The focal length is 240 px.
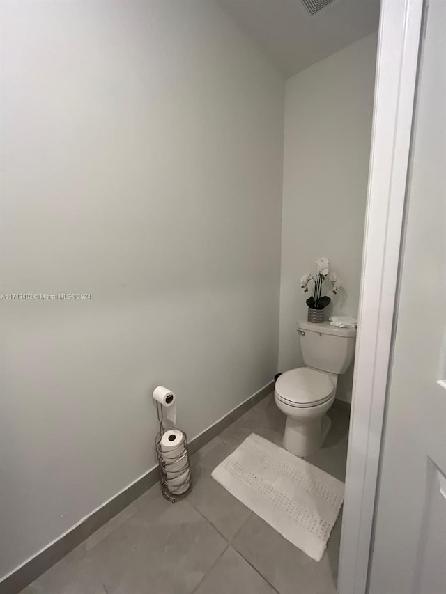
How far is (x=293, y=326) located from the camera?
2.04 metres

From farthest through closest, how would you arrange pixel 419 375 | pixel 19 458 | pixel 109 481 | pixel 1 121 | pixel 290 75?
pixel 290 75
pixel 109 481
pixel 19 458
pixel 1 121
pixel 419 375

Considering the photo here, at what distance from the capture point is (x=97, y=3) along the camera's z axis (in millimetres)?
886

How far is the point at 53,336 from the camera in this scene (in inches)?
35.8

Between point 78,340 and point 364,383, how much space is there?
1.05 meters

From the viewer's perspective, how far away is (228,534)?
3.49 feet

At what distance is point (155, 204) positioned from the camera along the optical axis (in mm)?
1142

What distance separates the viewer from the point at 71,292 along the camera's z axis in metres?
0.94

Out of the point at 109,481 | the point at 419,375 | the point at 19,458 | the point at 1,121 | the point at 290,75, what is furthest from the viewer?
the point at 290,75

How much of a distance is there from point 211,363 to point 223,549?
2.76 feet

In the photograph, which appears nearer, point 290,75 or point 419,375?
point 419,375

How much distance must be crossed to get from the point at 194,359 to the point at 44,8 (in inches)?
60.5

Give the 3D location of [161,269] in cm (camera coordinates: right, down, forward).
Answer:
(-31, -14, 120)

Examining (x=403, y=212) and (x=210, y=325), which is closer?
(x=403, y=212)

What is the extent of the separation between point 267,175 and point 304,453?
6.26 feet

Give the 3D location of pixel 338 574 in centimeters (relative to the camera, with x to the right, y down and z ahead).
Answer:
(42, 101, 86)

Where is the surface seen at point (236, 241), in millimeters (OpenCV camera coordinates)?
(91, -370, 1590)

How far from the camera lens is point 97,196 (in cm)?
96

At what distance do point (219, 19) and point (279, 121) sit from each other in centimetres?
70

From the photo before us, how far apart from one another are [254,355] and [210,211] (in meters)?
1.15

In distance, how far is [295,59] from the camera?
163 centimetres

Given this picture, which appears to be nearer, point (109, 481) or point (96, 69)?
point (96, 69)

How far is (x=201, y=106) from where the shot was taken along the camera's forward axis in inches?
49.8
